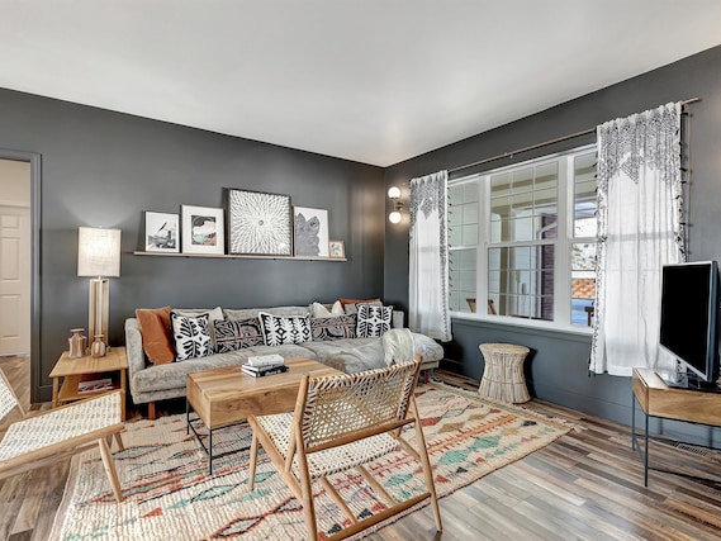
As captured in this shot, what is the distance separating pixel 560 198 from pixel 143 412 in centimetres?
404

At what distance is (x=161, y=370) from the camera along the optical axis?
3.00m

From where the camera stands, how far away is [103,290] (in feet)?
11.3

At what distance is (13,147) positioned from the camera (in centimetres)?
326

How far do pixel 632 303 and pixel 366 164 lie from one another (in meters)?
3.56

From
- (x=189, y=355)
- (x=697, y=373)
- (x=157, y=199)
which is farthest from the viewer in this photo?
(x=157, y=199)

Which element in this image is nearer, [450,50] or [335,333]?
[450,50]

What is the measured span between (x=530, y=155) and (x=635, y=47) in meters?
1.21

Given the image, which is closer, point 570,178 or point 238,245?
point 570,178

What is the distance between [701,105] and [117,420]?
4.12 m

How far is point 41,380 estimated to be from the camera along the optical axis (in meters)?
3.37

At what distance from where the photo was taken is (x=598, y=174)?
3.08m

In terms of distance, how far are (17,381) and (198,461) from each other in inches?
118

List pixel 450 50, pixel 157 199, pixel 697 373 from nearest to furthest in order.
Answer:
pixel 697 373 < pixel 450 50 < pixel 157 199

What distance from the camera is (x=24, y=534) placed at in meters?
1.73

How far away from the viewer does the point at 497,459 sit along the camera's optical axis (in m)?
2.41

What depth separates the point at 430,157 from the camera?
4.79 metres

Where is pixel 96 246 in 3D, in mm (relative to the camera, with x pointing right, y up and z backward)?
(-2169, 198, -3231)

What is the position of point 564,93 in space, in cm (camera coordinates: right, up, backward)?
(169, 146, -320)

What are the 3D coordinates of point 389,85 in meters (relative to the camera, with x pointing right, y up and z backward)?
(0.23, 1.47, -3.08)

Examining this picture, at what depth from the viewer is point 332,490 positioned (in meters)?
1.77

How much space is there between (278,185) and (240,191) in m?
0.48

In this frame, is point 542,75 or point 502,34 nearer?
point 502,34
